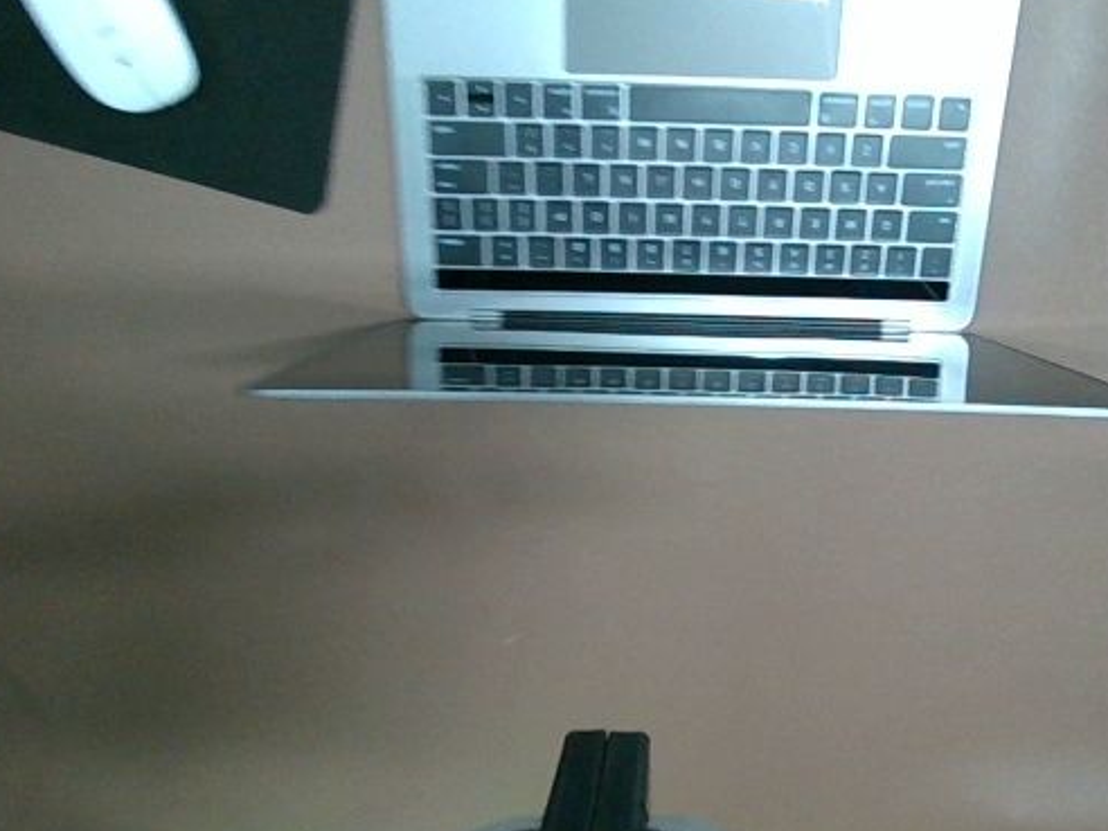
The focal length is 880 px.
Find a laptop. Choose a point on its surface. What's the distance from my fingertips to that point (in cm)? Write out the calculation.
Where the fingertips would meet: at (607, 783), depth ≈ 16.4 cm
Laptop: at (697, 129), depth ≈ 43.3 cm
Ahead = object depth − fingertip depth = 43.3 − 16.4 = 26.9 cm
Right of the fingertips ≈ 2.8 cm
Down from the fingertips ≈ -22.3 cm
Straight-line distance = √(ahead² + right² + down²) = √(26.9² + 2.8² + (-22.3)²) = 35.1 cm
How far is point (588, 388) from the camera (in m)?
0.312
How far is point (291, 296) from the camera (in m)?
0.461
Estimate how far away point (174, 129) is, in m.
0.432
